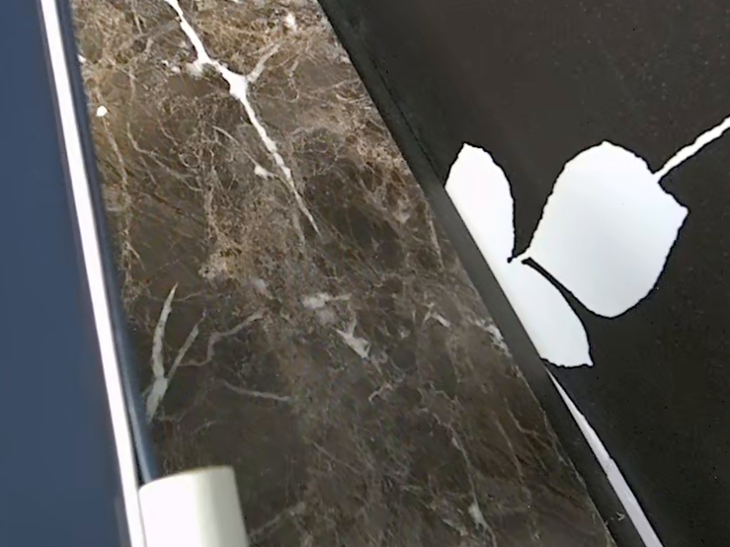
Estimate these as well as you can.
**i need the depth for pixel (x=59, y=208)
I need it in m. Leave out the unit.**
0.093

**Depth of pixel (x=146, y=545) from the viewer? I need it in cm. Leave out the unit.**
8.3

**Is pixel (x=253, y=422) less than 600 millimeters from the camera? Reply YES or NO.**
YES.

